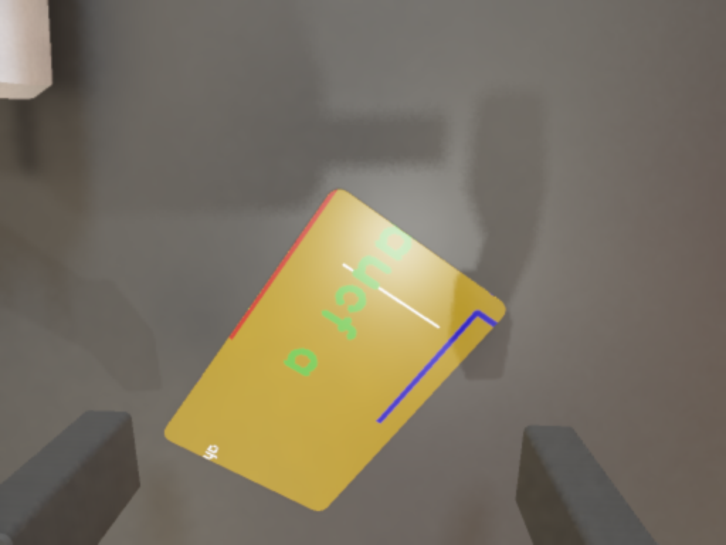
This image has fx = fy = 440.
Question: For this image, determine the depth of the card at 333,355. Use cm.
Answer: 11.5 cm

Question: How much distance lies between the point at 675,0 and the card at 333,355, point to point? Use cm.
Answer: 10.7 cm

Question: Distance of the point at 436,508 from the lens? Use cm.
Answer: 13.8 cm

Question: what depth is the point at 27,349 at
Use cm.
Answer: 11.2 cm

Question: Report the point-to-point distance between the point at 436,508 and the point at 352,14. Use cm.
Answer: 13.7 cm

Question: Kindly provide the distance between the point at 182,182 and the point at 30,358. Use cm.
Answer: 6.3 cm

